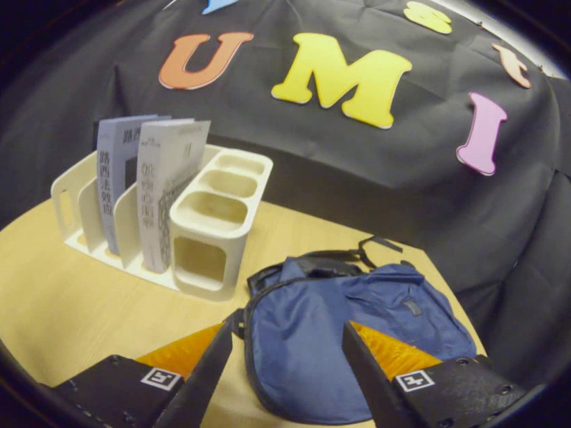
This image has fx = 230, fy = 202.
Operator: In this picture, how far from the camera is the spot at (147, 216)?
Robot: Approx. 265 mm
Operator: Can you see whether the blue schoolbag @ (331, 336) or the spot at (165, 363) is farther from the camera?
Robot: The blue schoolbag @ (331, 336)
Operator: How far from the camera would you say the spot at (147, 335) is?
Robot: Approx. 210 mm
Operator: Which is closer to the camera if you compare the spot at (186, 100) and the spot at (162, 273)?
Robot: The spot at (162, 273)
